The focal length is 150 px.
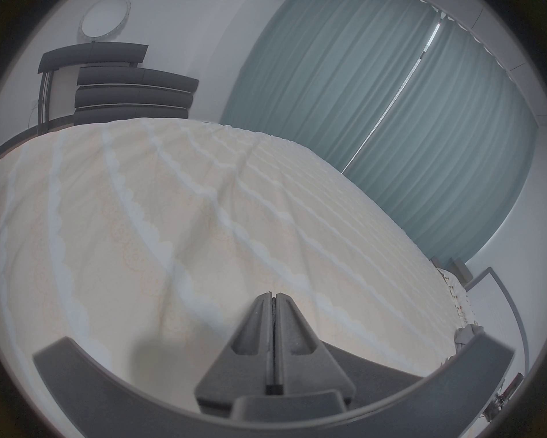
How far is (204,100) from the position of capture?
1377 millimetres

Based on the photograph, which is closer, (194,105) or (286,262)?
(286,262)

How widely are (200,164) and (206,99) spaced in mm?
1903

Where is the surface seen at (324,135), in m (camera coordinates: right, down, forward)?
(0.470, -0.777, 1.243)

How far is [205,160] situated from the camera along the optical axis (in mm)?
224

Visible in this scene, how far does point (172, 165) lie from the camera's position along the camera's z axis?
0.579 feet

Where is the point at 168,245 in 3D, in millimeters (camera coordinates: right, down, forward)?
(-81, 21, 100)

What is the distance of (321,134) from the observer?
125.2 cm

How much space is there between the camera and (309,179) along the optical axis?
42.0 cm

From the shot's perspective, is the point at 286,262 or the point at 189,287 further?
the point at 286,262

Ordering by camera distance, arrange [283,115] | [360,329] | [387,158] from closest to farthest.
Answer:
1. [360,329]
2. [387,158]
3. [283,115]

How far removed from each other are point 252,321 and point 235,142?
384 millimetres

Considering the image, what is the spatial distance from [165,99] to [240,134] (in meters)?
1.51

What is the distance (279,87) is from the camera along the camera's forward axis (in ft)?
4.07

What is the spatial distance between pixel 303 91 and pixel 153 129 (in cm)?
152.6

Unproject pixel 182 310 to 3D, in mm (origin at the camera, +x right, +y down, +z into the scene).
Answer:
(-59, 59, 78)

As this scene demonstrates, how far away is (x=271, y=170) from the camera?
32.3 cm

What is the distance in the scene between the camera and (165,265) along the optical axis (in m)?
0.09

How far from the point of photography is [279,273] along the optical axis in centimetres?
13.8

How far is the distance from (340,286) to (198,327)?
0.16 m

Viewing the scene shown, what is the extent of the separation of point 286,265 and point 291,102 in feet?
5.41

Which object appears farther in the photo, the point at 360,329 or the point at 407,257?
the point at 407,257

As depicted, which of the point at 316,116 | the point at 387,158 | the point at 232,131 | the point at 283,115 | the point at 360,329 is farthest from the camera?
the point at 283,115
